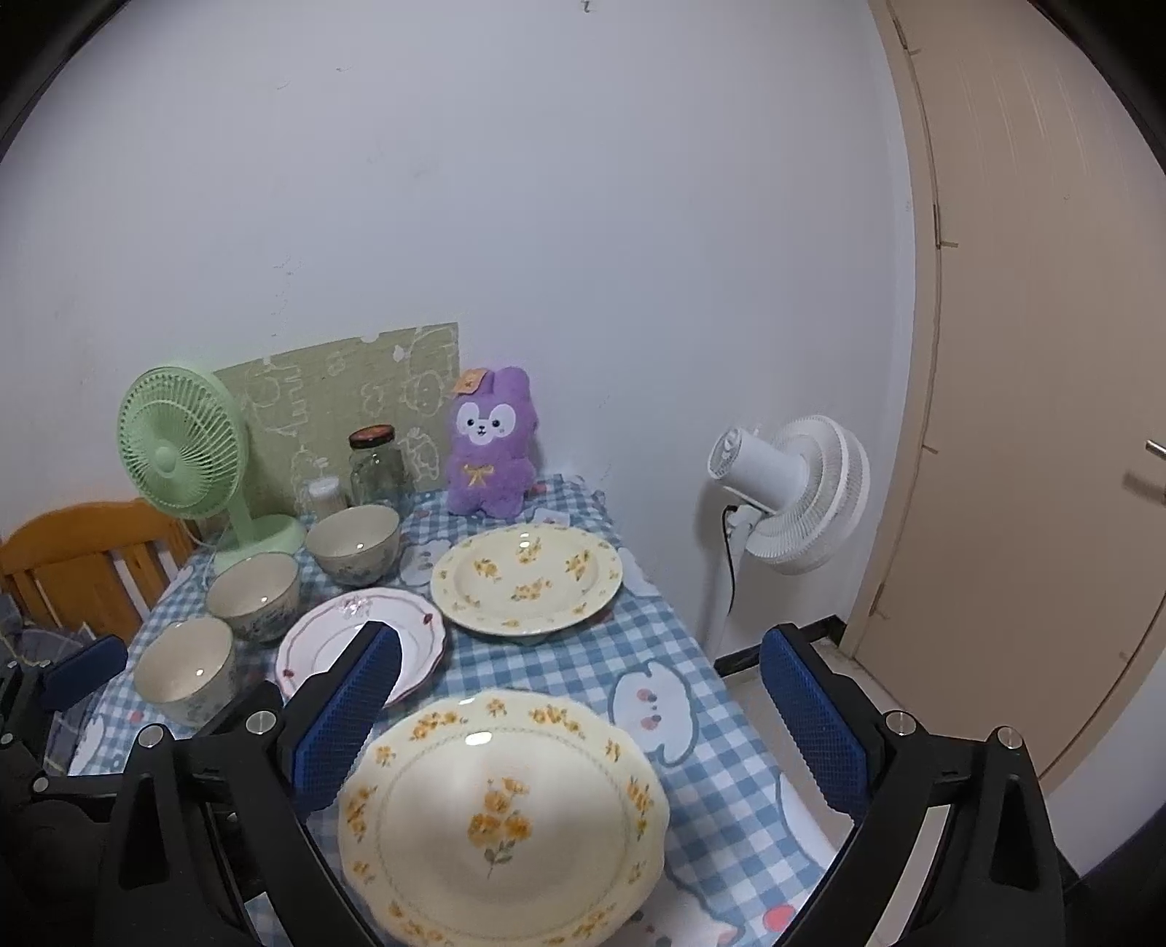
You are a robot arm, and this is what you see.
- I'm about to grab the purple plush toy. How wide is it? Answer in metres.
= 0.114
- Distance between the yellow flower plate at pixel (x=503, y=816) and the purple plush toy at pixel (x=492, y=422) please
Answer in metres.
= 0.502
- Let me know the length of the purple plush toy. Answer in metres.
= 0.213
